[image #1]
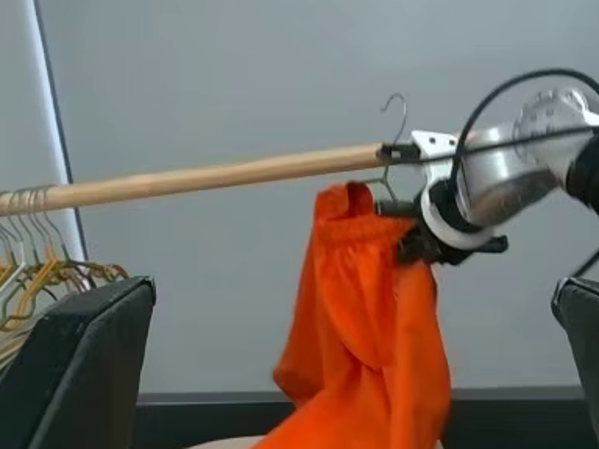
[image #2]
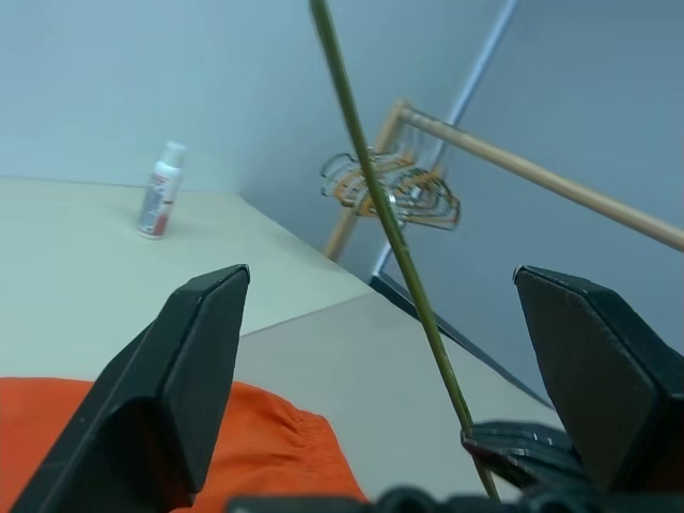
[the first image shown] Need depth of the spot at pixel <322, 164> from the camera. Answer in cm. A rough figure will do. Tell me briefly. Roughly 67 centimetres from the viewpoint.
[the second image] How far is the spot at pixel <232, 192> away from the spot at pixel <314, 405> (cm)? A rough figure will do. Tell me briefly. About 56 centimetres, straight-line.
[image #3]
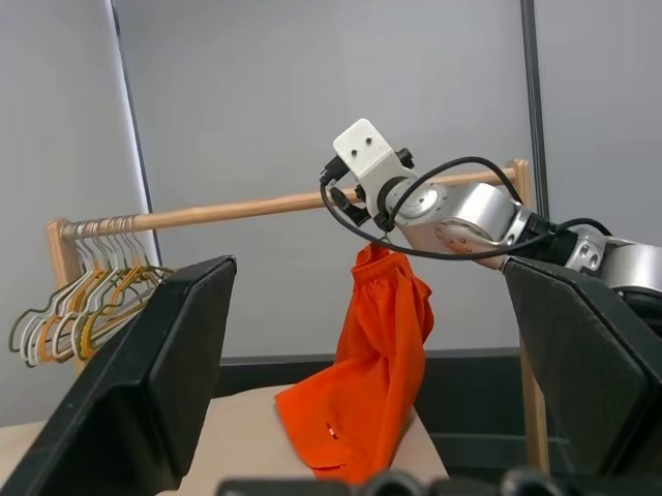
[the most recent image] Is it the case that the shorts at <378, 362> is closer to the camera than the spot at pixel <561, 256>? No
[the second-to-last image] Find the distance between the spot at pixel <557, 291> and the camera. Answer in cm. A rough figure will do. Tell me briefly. Maybe 9 centimetres.
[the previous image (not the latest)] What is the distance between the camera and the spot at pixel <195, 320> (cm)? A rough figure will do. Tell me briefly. Approximately 7 centimetres.
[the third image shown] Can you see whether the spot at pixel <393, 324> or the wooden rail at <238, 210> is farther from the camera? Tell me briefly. The wooden rail at <238, 210> is the more distant one.
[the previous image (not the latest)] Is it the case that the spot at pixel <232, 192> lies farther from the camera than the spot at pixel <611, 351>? Yes
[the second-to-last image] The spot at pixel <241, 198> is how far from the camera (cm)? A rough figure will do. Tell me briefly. It's about 88 centimetres away.
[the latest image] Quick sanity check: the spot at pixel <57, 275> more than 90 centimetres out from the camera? No
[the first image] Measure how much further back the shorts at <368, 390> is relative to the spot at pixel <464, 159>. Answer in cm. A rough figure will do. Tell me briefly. About 10 centimetres.
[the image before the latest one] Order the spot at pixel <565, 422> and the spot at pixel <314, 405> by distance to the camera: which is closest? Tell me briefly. The spot at pixel <565, 422> is in front.
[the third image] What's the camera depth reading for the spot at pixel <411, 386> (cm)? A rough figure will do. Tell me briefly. About 47 centimetres.
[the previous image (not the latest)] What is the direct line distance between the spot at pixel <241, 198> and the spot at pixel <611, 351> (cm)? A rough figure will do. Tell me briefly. ~86 centimetres
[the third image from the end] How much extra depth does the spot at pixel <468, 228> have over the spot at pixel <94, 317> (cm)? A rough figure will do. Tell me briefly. 42 centimetres more distance.
